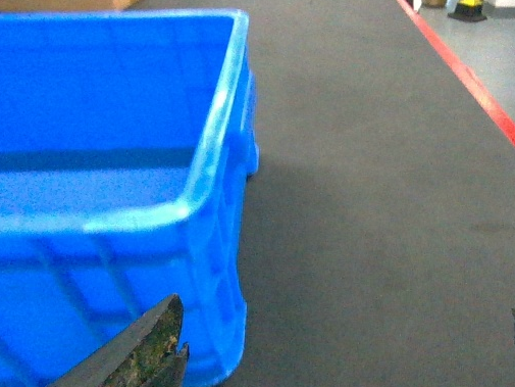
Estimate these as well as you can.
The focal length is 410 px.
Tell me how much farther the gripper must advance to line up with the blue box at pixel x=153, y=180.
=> around 34.3 centimeters
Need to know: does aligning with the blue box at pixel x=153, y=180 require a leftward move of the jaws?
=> yep
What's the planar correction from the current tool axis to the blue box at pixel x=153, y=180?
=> 19.5 centimeters left; 13.0 centimeters down
